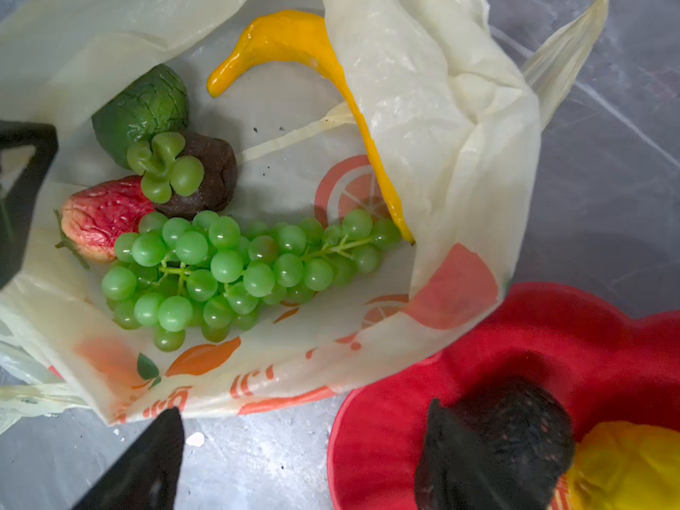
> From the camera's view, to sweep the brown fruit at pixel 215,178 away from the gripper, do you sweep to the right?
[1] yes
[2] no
[2] no
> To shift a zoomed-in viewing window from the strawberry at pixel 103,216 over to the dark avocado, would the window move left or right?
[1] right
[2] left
[1] right
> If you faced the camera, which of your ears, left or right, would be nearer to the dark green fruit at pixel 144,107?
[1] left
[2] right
[2] right
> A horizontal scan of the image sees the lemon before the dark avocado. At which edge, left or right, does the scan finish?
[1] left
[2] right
[1] left
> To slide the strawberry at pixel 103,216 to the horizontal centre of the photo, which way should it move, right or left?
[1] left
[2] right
[2] right
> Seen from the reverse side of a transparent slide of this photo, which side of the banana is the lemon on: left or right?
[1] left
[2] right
[1] left
